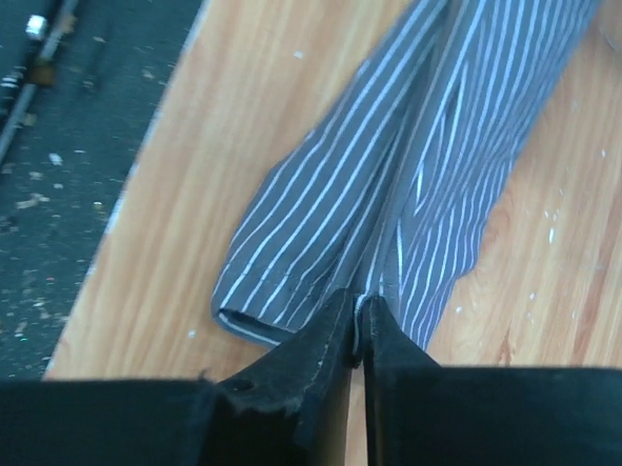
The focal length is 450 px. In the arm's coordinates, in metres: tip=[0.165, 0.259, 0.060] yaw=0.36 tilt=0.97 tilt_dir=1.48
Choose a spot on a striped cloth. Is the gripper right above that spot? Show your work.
Striped cloth: pixel (363, 221)
Spot straight below the gripper: (358, 304)
Error right in the picture: about 0.020 m
Error up in the picture: about 0.029 m
Picture right, in the arm's axes = (cos(yaw), sin(yaw)) = (cos(0.36), sin(0.36)) = (0.936, 0.352)
Picture up, in the arm's axes = (-sin(yaw), cos(yaw)) = (-0.352, 0.936)
Move = error right * picture right + error up * picture up = 0.020 * (0.936, 0.352) + 0.029 * (-0.352, 0.936) = (0.009, 0.034) m
Goal = tip + move = (0.165, 0.259) + (0.009, 0.034) = (0.174, 0.293) m
Length of the move = sqrt(0.009^2 + 0.034^2) = 0.035 m
Lined up (within 0.02 m)? 0.035 >= 0.02, so no
